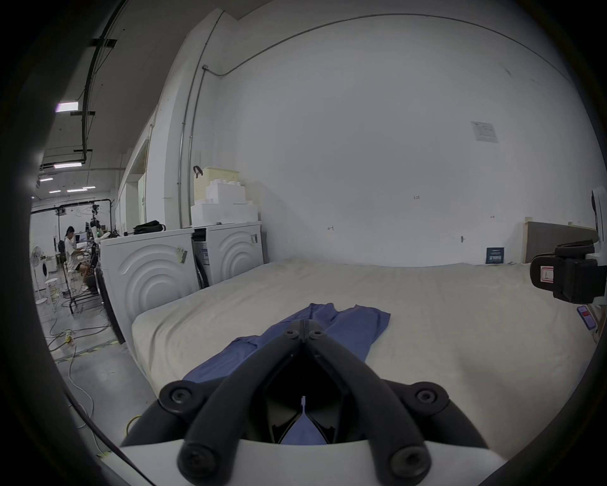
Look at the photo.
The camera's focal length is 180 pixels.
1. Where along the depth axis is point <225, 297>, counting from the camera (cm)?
Around 75.1 centimeters.
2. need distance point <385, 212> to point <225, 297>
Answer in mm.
About 1108 millimeters.
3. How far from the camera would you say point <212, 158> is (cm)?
The depth is 191.7 centimeters.
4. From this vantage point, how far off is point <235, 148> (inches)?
Approximately 68.0 inches.
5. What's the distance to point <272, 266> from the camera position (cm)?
I'd estimate 124.5 centimeters.
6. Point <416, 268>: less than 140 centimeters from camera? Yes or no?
yes
